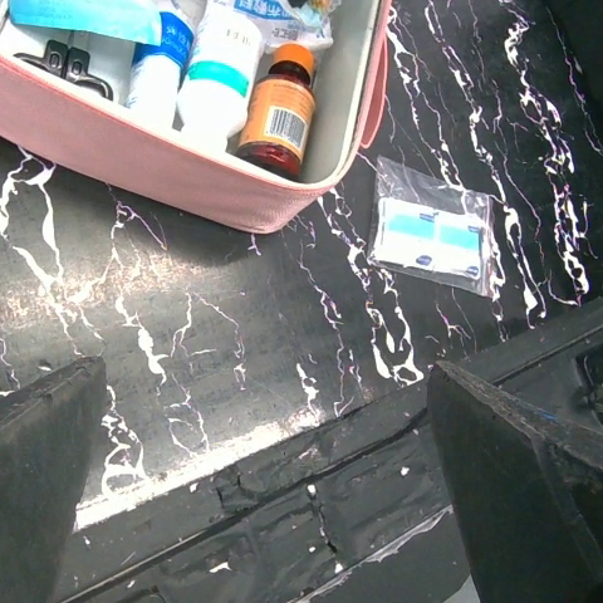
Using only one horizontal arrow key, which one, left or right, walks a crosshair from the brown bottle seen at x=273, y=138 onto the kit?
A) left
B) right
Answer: A
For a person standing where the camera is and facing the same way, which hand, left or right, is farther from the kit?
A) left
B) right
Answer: B
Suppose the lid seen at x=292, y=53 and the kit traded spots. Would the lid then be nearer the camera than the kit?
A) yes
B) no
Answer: A
